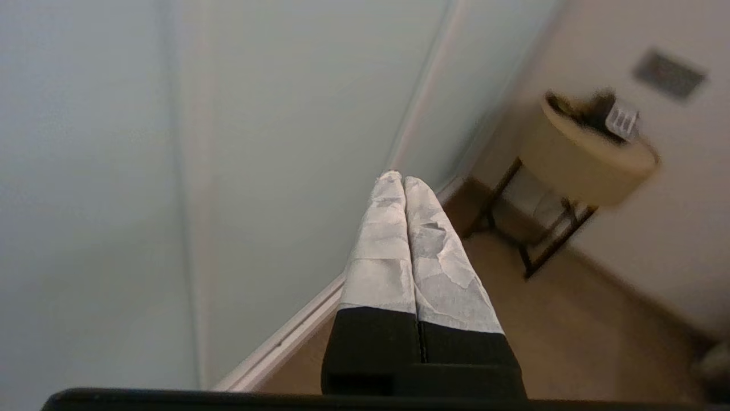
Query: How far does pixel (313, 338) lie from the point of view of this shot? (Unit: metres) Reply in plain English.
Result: From the viewpoint of this photo, pixel (313, 338) is 0.965 metres away.
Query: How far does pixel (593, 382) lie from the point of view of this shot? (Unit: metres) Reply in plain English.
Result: From the viewpoint of this photo, pixel (593, 382) is 1.263 metres away.
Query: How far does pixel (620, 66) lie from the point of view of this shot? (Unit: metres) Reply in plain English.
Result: From the viewpoint of this photo, pixel (620, 66) is 1.244 metres away.
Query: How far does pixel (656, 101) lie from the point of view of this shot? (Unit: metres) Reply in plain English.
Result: From the viewpoint of this photo, pixel (656, 101) is 1.233 metres away.
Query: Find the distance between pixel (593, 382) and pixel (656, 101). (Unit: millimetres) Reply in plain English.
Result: The distance of pixel (593, 382) from pixel (656, 101) is about 999 millimetres.
